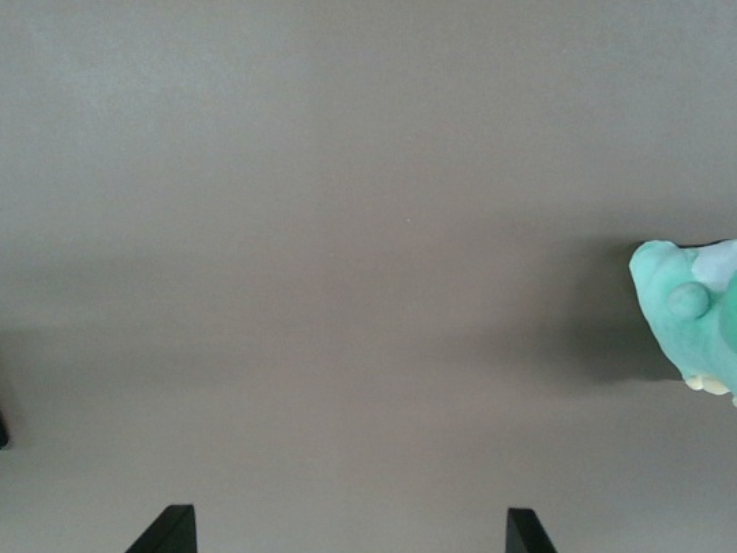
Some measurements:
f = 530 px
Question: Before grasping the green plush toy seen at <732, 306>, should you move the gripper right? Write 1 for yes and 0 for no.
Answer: 1

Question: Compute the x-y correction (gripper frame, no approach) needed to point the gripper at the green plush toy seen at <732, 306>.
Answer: Right 22.0 centimetres, up 5.5 centimetres.

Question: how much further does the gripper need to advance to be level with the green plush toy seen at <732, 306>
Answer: 16.0 centimetres.

